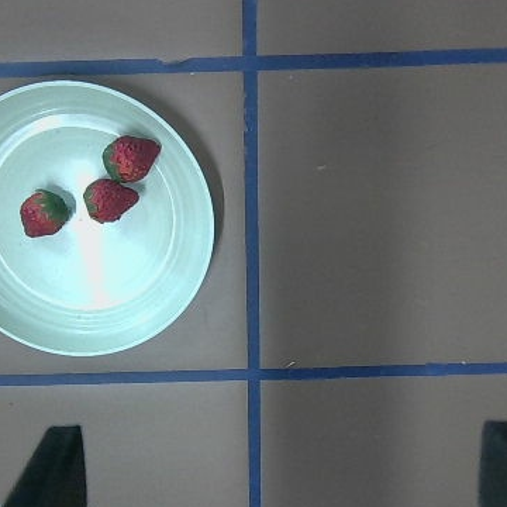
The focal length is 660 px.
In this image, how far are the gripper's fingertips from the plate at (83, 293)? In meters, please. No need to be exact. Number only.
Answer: 0.37
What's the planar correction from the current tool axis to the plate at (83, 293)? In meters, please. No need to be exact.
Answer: 0.13 left, then 0.05 down
